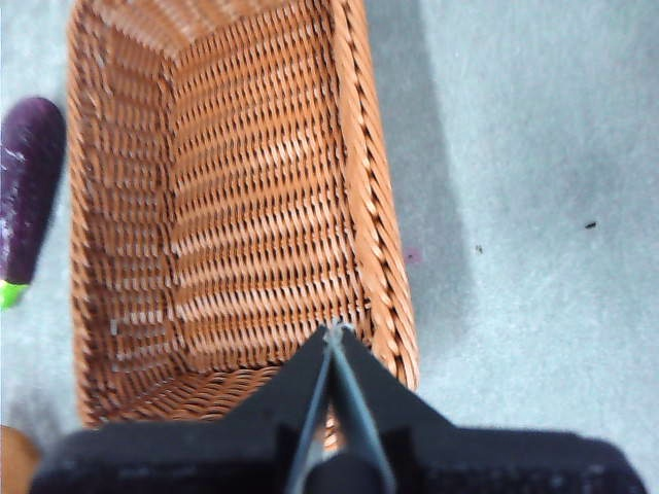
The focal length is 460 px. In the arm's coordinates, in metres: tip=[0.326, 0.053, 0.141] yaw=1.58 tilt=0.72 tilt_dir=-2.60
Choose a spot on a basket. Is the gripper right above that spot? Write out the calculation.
Basket: pixel (228, 196)
Spot straight below the gripper: (404, 342)
Offset right in the image ≈ -0.124 m
Offset up in the image ≈ 0.093 m
Image right, in the arm's axes = (cos(yaw), sin(yaw)) = (cos(1.58), sin(1.58)) = (-0.009, 1.000)
Image up, in the arm's axes = (-sin(yaw), cos(yaw)) = (-1.000, -0.009)
Move = offset right × image right + offset up × image up = -0.124 × (-0.009, 1.000) + 0.093 × (-1.000, -0.009) = (-0.092, -0.125) m
Goal = tip + move = (0.326, 0.053) + (-0.092, -0.125) = (0.234, -0.072) m
Length of the move = √((-0.092)² + (-0.125)²) = 0.155 m
Lined up (within 0.02 m)? 0.155 ≥ 0.02, so no
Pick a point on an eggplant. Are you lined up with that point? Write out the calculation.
Eggplant: pixel (28, 193)
Spot straight below the gripper: (404, 342)
Offset right in the image ≈ -0.296 m
Offset up in the image ≈ 0.112 m
Image right, in the arm's axes = (cos(yaw), sin(yaw)) = (cos(1.58), sin(1.58)) = (-0.009, 1.000)
Image up, in the arm's axes = (-sin(yaw), cos(yaw)) = (-1.000, -0.009)
Move = offset right × image right + offset up × image up = -0.296 × (-0.009, 1.000) + 0.112 × (-1.000, -0.009) = (-0.109, -0.297) m
Goal = tip + move = (0.326, 0.053) + (-0.109, -0.297) = (0.217, -0.244) m
Length of the move = √((-0.109)² + (-0.297)²) = 0.316 m
Lined up (within 0.02 m)? 0.316 ≥ 0.02, so no
